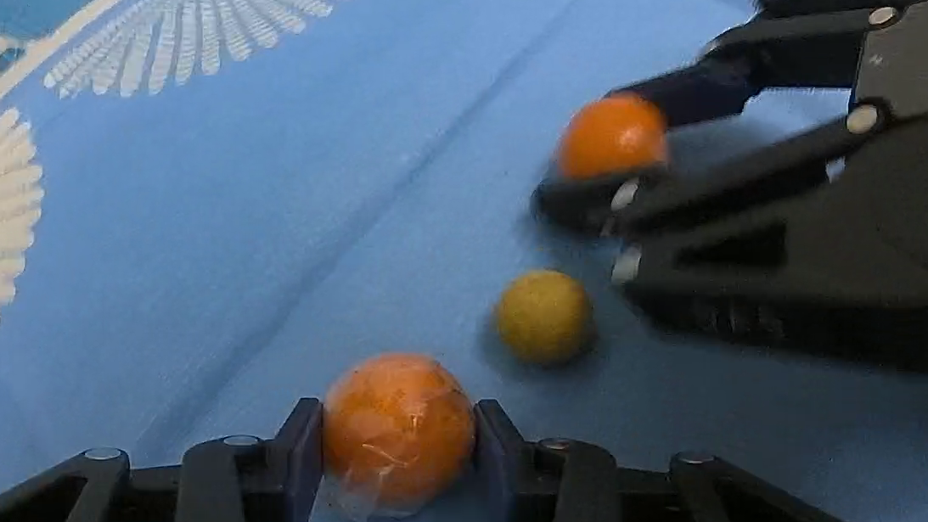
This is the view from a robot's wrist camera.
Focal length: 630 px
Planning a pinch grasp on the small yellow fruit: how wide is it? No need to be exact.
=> ~26 millimetres
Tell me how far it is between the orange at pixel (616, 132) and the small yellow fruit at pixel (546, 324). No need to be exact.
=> ~59 millimetres
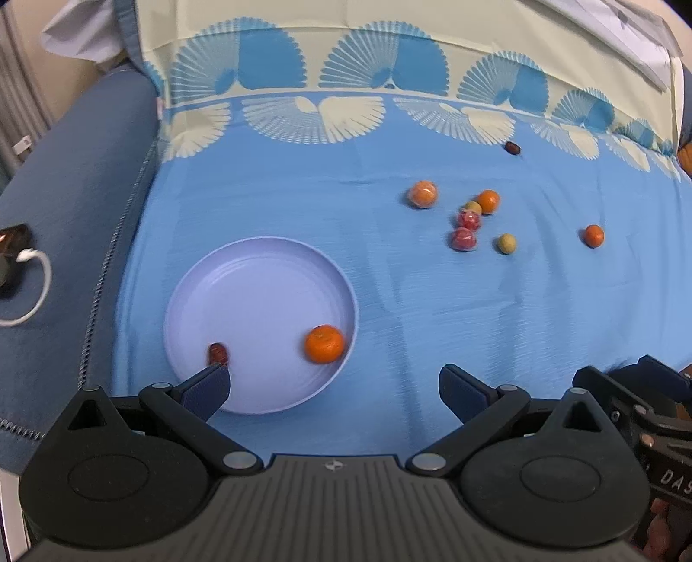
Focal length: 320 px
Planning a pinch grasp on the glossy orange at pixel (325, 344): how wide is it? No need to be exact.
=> ~38 millimetres
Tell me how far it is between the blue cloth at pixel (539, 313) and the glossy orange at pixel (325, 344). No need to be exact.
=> ~265 millimetres
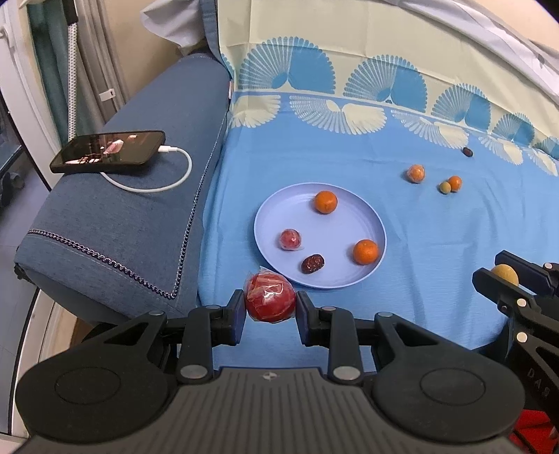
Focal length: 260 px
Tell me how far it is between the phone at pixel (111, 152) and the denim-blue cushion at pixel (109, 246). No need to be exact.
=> ~129 millimetres
